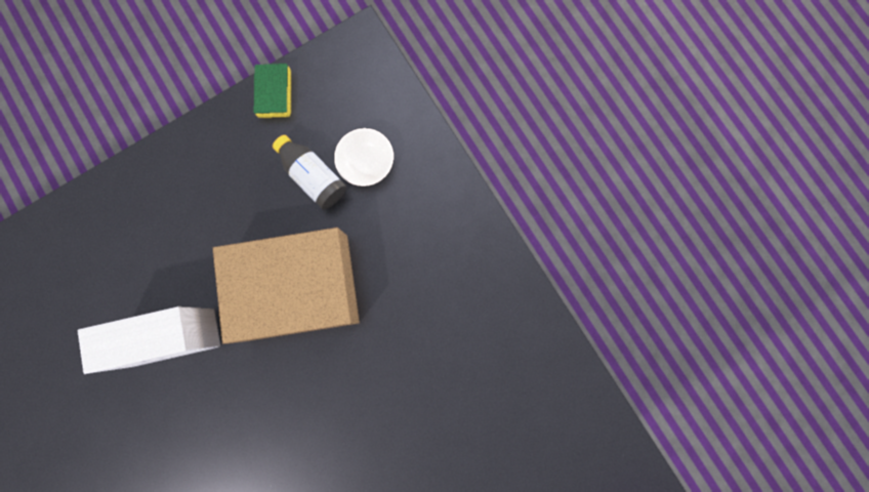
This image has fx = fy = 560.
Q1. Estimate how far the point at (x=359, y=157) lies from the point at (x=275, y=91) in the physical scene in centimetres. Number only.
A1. 18.4

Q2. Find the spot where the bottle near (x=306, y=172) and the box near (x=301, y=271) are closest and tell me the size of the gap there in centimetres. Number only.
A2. 4.6

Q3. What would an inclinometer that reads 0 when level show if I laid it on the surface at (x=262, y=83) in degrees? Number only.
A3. 0

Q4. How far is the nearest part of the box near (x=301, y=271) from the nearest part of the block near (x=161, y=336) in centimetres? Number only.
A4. 3.8

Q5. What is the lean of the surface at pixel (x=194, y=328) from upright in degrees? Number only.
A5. 0

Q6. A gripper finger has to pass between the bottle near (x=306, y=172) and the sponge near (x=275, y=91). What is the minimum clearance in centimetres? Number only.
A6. 4.4

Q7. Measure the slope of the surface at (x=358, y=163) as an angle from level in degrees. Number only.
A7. 1

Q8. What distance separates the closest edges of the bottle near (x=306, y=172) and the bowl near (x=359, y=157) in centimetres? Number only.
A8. 0.7

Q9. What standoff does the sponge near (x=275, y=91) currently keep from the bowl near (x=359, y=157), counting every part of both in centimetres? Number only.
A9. 11.0

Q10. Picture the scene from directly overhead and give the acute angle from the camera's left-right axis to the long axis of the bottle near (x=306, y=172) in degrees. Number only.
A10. 46

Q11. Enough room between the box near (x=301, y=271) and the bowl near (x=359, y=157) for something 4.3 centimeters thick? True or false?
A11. true

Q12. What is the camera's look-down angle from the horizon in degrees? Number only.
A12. 82

